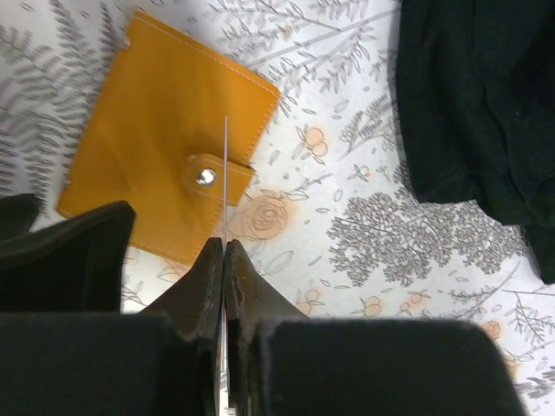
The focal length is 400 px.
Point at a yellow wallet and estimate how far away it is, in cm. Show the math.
Location: (149, 157)
Edges: (131, 239), (211, 50)
Size in the image = √((211 - 131)² + (239 - 50)²) = 205 px
Physical size ≈ 10.2 cm
Distance = focal length · physical size / size in the image = 400 · 10.2 / 205 = 19.9 cm
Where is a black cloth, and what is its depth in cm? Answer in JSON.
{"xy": [505, 63], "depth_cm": 20.1}
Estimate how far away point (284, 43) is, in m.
0.201
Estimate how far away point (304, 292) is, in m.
0.244
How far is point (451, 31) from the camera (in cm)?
18.5
